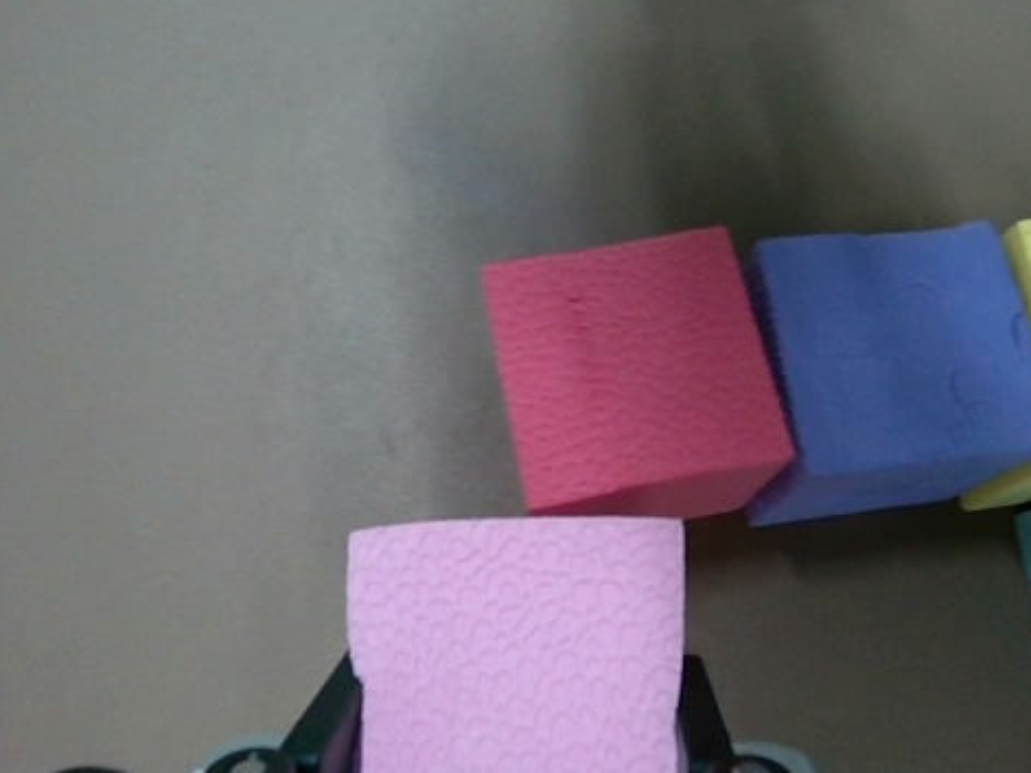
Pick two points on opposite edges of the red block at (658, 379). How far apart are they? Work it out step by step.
Real span: about 5.9 cm
Edges: (507, 406), (766, 360)
Span in the image = sqrt((766 - 507)^2 + (406 - 360)^2) = 263 px
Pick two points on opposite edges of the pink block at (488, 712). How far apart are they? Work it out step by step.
Real span: about 5.0 cm
Edges: (363, 710), (674, 716)
Span in the image = sqrt((674 - 363)^2 + (716 - 710)^2) = 311 px
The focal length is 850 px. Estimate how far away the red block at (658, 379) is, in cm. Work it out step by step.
Distance from the camera = focal length * real span / span in the image = 850 * 5.9 / 263 = 19.1 cm
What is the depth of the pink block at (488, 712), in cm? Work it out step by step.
Distance from the camera = focal length * real span / span in the image = 850 * 5.0 / 311 = 13.7 cm
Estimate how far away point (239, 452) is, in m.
0.24
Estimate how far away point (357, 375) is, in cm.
25.1
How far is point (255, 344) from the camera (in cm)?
25.3
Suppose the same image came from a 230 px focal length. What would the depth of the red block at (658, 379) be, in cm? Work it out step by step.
Distance from the camera = focal length * real span / span in the image = 230 * 5.9 / 263 = 5.2 cm
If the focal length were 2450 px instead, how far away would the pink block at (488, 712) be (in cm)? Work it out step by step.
Distance from the camera = focal length * real span / span in the image = 2450 * 5.0 / 311 = 39.4 cm
